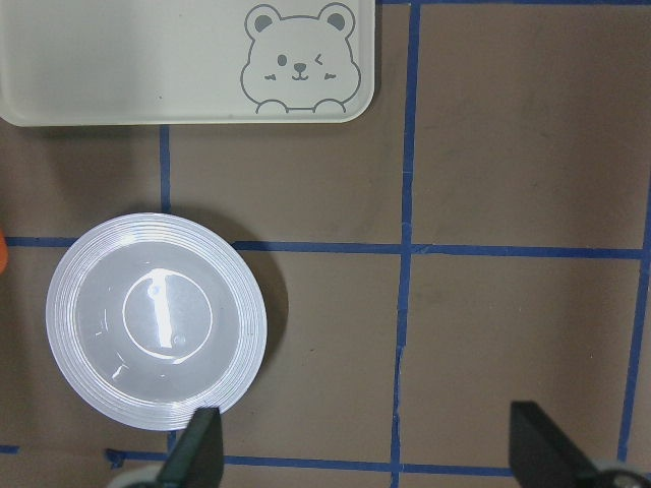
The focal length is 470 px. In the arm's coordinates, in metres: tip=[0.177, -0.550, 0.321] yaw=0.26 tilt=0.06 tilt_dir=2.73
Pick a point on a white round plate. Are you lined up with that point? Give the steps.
White round plate: pixel (157, 319)
Where the gripper would land: (355, 276)
Error right in the picture: about -0.209 m
Error up in the picture: about -0.041 m
Picture right, in the arm's axes = (cos(yaw), sin(yaw)) = (cos(0.26), sin(0.26)) = (0.966, 0.257)
Picture up, in the arm's axes = (-sin(yaw), cos(yaw)) = (-0.257, 0.966)
Move = error right * picture right + error up * picture up = -0.209 * (0.966, 0.257) + (-0.041) * (-0.257, 0.966) = (-0.191, -0.093) m
New position = tip + move = (0.177, -0.550) + (-0.191, -0.093) = (-0.014, -0.643) m
Distance to move = sqrt((-0.191)^2 + (-0.093)^2) = 0.212 m
Lined up (within 0.02 m)? 0.212 >= 0.02, so no
